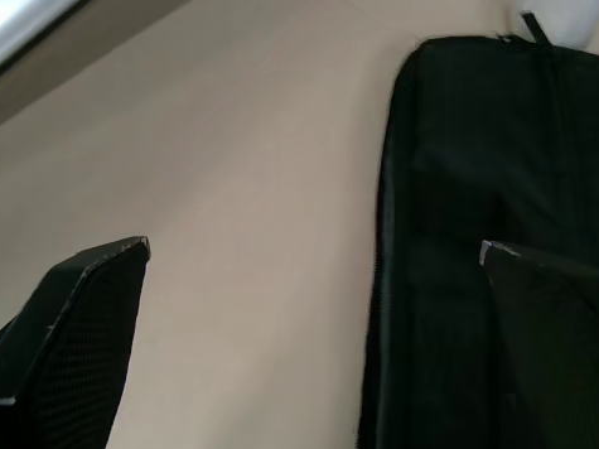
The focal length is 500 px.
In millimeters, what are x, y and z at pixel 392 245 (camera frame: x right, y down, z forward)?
(45, 10, 243)

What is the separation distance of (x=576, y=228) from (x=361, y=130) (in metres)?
0.120

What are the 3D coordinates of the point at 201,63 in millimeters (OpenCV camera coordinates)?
(-57, -94, 283)

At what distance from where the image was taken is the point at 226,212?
24.3 cm

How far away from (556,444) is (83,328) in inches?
2.94

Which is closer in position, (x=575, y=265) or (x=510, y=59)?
(x=575, y=265)

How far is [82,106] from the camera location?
10.08 inches

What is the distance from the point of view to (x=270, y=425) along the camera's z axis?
0.659ft

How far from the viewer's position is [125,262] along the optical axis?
0.289ft

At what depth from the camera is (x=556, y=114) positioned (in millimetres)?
273

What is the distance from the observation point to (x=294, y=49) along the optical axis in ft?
0.987

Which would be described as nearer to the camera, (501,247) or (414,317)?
(501,247)

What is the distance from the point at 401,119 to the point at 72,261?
225mm

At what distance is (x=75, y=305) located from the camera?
2.67 inches

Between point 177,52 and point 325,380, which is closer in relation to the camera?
point 325,380

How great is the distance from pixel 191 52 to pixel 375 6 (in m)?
0.131

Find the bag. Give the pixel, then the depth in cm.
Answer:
(500, 163), 26.1 cm

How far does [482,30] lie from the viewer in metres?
0.331
